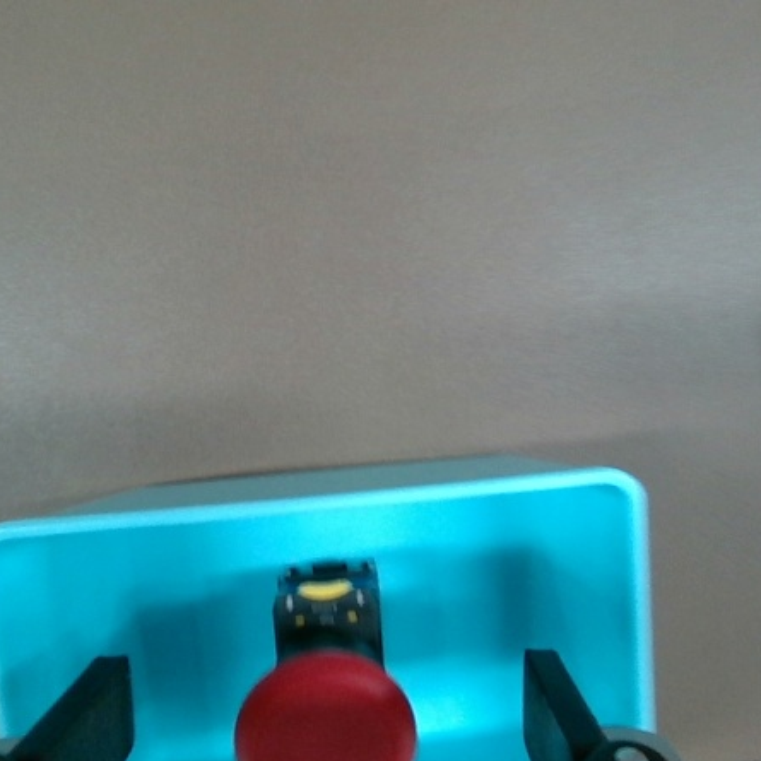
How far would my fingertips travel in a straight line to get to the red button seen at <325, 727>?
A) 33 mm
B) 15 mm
A
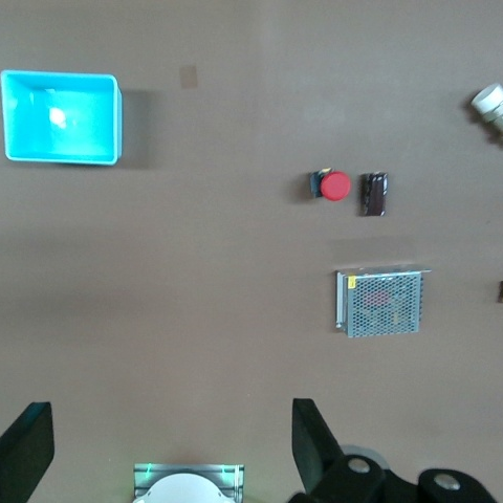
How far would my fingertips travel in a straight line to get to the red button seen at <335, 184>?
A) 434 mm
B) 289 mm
A
